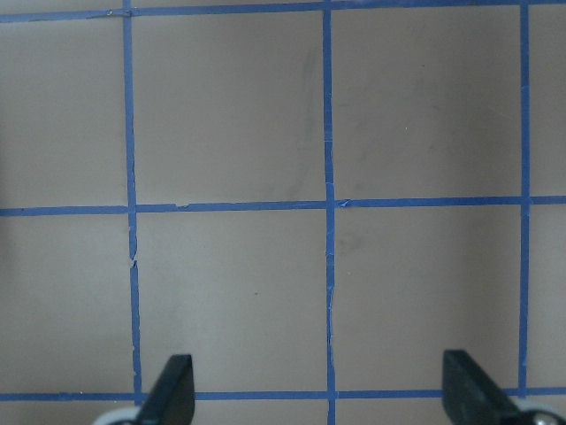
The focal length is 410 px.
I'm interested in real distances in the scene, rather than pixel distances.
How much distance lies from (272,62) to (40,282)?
1.302 feet

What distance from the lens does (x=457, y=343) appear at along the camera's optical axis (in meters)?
0.508

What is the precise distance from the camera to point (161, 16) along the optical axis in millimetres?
496

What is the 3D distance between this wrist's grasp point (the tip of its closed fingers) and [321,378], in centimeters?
38.4

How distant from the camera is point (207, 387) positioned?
1.695 feet

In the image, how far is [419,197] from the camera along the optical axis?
0.501 meters

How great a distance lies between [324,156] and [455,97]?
0.564ft

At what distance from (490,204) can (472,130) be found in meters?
0.092

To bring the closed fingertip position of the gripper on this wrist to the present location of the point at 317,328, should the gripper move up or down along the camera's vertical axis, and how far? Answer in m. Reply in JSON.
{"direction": "down", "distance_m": 0.084}

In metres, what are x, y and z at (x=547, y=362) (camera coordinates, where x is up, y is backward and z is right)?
(-0.185, -0.507, 0.327)

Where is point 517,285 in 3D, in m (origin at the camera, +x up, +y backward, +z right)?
(-0.088, -0.503, 0.287)

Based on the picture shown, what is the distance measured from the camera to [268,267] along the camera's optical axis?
508 mm

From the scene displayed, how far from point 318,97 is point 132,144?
23.5 centimetres

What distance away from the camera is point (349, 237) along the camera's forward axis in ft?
1.656

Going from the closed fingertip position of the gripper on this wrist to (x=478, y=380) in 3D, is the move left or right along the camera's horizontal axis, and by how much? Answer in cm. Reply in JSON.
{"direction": "right", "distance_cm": 4.6}

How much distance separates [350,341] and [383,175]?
0.208 metres

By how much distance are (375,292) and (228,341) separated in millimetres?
192

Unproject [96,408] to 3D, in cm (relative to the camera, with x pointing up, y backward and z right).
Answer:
(-24.8, -52.0, -23.8)

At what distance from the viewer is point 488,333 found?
19.95 inches

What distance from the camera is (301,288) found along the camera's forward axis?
1.669ft

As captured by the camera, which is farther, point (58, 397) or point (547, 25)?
point (58, 397)

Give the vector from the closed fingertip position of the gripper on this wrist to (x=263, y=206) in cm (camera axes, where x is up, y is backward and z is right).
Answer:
(6.6, -34.4, -3.7)

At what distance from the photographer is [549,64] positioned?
1.605 feet
